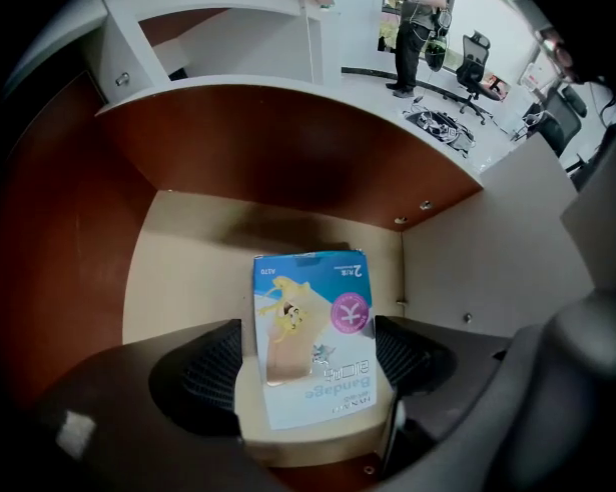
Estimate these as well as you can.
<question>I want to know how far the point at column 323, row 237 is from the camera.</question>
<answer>14.0 cm</answer>
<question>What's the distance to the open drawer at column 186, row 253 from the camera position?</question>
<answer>10.5 cm</answer>
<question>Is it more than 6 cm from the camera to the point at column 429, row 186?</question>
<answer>yes</answer>
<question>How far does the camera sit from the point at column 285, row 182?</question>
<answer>10.7 cm</answer>
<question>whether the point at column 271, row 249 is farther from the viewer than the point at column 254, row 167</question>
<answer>yes</answer>
